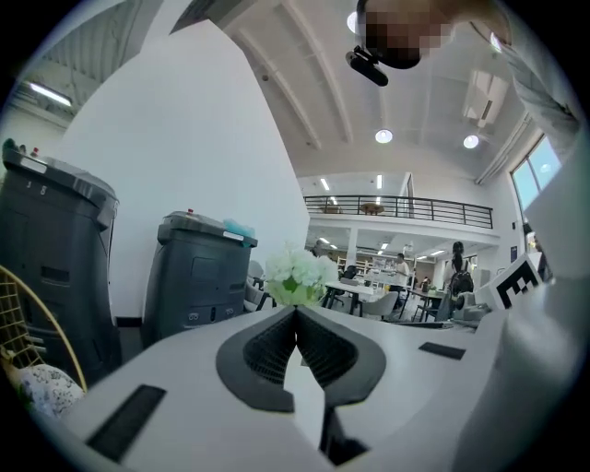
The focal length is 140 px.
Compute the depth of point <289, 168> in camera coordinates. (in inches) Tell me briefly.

From the viewpoint of this photo, point <289, 168> is 95.7 in away.

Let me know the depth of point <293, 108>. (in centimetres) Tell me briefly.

Measured from the camera, point <293, 108> is 379.7 cm away.

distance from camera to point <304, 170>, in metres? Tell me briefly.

The depth of point <304, 170> is 5.789 m.

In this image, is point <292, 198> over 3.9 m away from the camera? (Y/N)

N.

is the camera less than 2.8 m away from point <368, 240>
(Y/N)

N.

